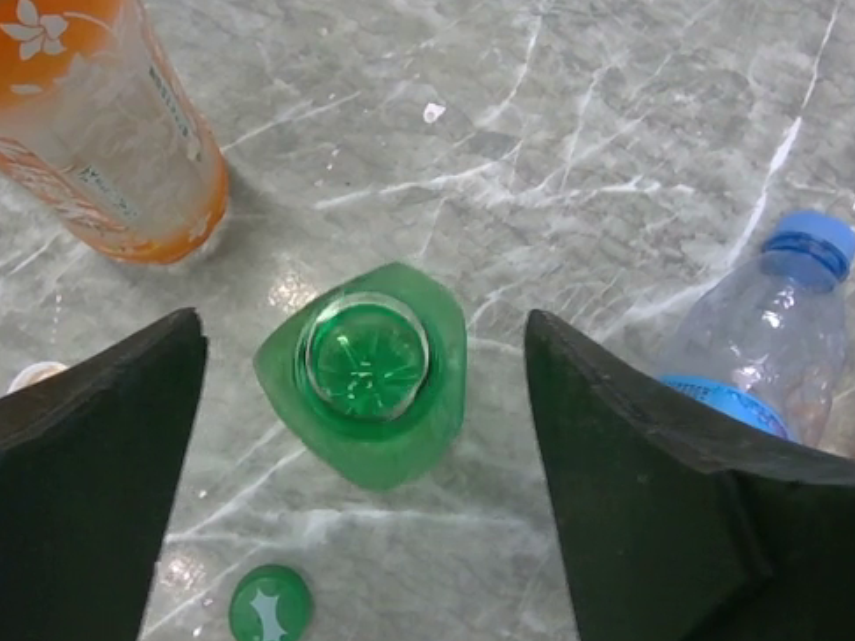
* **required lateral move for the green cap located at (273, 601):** left
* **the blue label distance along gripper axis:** 0.028 m
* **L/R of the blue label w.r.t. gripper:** right
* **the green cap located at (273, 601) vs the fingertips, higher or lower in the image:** lower
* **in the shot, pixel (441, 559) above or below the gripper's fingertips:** below
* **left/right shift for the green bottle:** 0.001 m to the right
